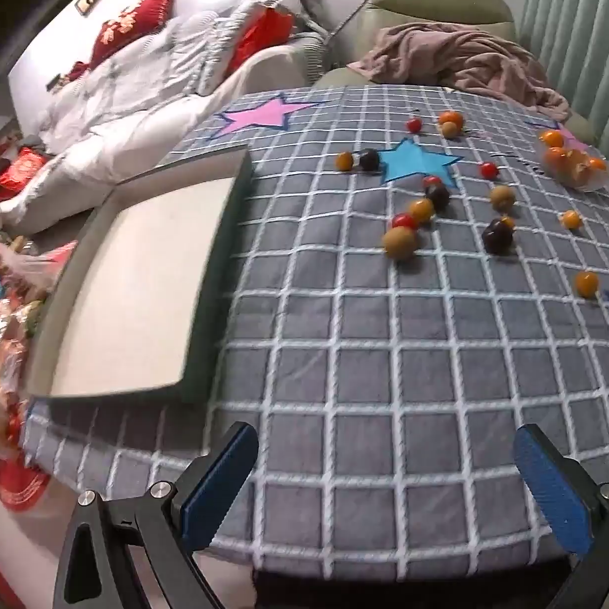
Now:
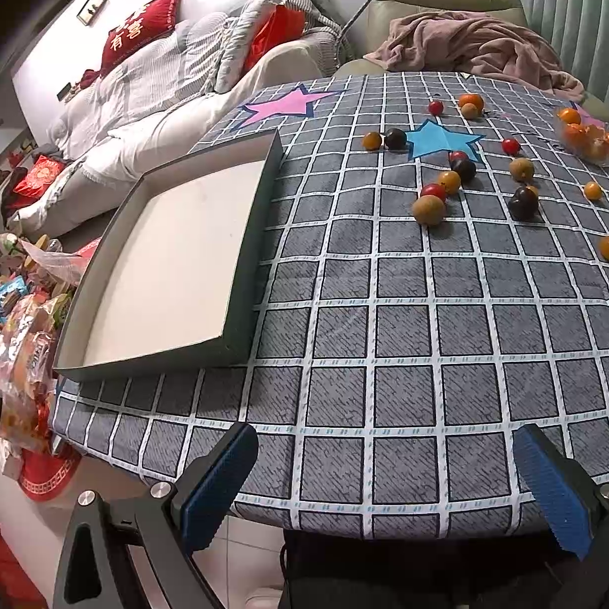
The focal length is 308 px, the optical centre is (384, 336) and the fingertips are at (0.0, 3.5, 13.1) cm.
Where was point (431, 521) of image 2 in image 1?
[389, 568]
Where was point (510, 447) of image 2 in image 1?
[470, 497]
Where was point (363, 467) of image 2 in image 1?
[323, 514]
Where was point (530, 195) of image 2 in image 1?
[505, 227]
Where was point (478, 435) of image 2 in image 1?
[437, 485]
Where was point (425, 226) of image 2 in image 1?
[393, 260]
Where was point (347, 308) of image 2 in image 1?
[308, 350]
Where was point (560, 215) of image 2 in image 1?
[535, 247]
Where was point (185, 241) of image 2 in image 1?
[149, 264]
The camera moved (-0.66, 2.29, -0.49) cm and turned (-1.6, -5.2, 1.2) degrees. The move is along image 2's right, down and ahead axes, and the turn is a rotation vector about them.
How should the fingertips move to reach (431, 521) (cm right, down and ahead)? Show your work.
Same point in image 1: (389, 568)
Lens distortion: too large to triangulate
Depth by eye: about 13.7 cm
Right of the camera: about 2.4 cm
Down from the camera: about 9.5 cm
Offset = (right, down, depth) - fingertips = (2.4, 9.5, 13.7) - (0.0, 3.5, 13.1) = (2.4, 6.0, 0.6) cm
If I closed now, would that point be between the fingertips? no
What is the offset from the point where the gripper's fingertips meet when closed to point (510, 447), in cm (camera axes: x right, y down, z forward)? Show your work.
Same point in image 1: (470, 497)
Lens distortion: too large to triangulate
Depth by eye: about 15.5 cm
Right of the camera: about 7.1 cm
Down from the camera: about 6.3 cm
Offset = (right, down, depth) - fingertips = (7.1, 6.3, 15.5) - (0.0, 3.5, 13.1) = (7.1, 2.8, 2.4) cm
If I closed now, would that point be between the fingertips? no
